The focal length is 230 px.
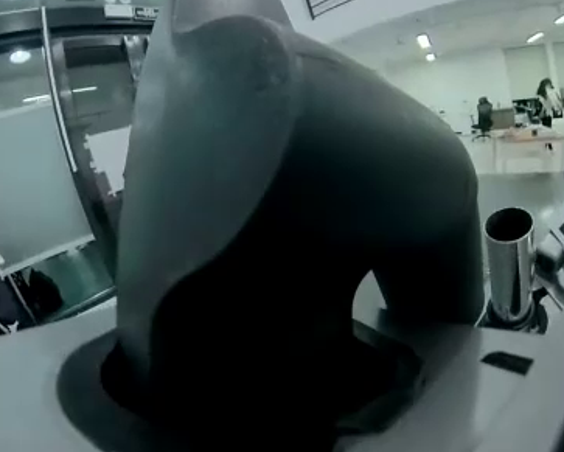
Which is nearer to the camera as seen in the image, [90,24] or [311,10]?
[90,24]

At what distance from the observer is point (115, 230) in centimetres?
175.2

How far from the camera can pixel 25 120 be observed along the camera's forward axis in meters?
1.017

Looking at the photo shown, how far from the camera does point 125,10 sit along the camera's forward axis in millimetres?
1282

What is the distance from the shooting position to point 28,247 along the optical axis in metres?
1.223

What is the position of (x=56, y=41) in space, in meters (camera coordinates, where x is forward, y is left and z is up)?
(0.985, 1.825, 1.458)

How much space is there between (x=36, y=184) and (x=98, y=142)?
2.052 ft

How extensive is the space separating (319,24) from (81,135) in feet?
12.705

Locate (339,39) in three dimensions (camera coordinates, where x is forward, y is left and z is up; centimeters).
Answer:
(305.6, -105.7, 291.7)

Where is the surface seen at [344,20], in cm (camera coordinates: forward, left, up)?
(280.5, -112.1, 309.1)

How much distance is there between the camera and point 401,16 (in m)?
2.365

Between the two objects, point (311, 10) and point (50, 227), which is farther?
point (311, 10)

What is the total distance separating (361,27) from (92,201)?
4.146 m

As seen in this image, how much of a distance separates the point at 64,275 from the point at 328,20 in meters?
4.822

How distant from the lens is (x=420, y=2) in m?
2.118

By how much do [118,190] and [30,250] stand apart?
2.988 ft

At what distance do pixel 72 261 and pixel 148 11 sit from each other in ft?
8.291

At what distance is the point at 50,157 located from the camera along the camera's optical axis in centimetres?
124.3

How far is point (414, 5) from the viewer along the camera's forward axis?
218.4cm

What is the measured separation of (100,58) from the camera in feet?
4.338
